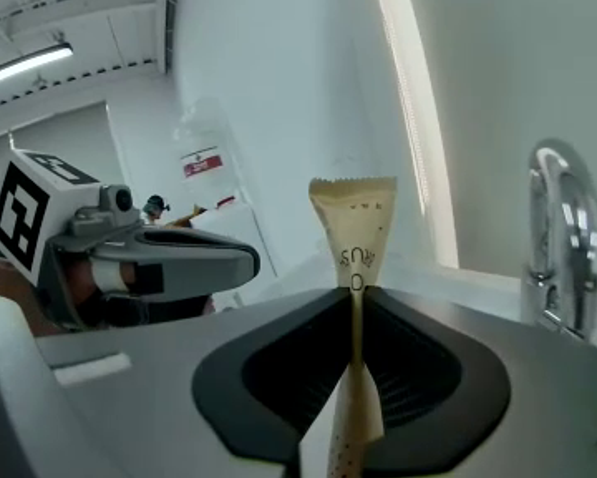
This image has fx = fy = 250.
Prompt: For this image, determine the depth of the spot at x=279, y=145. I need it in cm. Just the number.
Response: 71.6

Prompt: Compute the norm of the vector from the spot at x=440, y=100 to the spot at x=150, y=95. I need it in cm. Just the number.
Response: 413.8

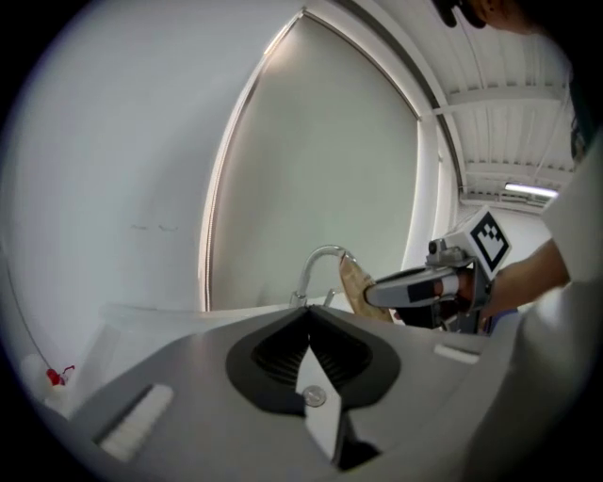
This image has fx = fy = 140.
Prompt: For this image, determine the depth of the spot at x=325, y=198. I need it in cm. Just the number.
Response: 59.3

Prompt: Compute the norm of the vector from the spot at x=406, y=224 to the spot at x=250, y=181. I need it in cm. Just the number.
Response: 127.0

